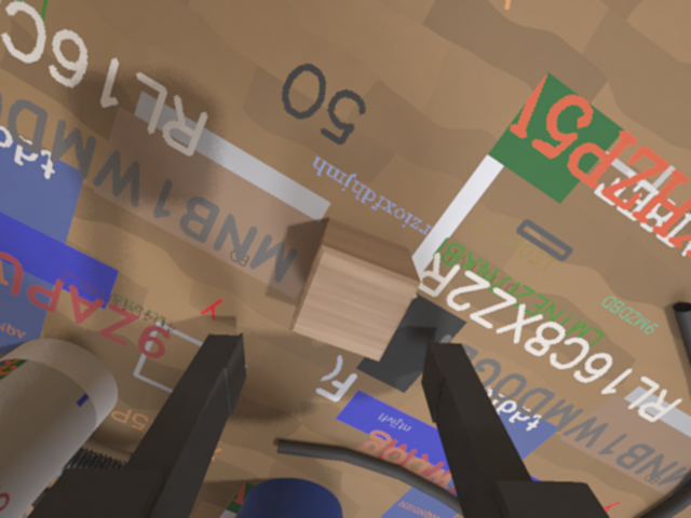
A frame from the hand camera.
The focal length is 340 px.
Determine the distance from pixel 613,242 to the cube @ 355,290. Give it in centimetres.
Answer: 10.5 centimeters
Does pixel 613,242 or the cube @ 355,290 sit farther from the camera?
Answer: Pixel 613,242
Estimate the distance from the camera to pixel 686,405. Give it in centimetres.
Answer: 15.9 centimeters
Give me the range from the camera to pixel 476,216. Give it in centimetres.
Answer: 12.8 centimeters
distance camera pixel 5,221
Give it in centimetres.
Answer: 13.7 centimeters
Guess how far pixel 238,26 is from the lens. Give it in centimetres.
Answer: 10.8 centimeters
